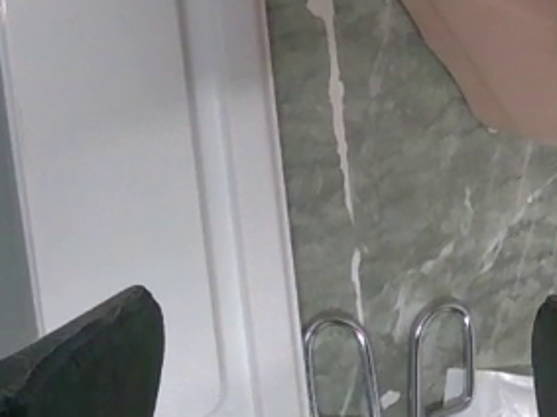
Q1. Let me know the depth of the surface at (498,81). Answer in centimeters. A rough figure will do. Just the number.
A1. 30

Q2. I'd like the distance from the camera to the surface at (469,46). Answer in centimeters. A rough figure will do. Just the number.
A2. 30

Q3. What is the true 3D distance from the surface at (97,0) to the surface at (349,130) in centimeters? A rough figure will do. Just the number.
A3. 11

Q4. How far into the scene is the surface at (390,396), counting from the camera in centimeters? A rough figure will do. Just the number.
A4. 35

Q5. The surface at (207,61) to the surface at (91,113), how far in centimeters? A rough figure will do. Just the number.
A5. 4

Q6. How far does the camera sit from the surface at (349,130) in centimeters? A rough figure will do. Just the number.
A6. 34

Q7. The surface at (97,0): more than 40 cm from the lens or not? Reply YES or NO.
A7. NO

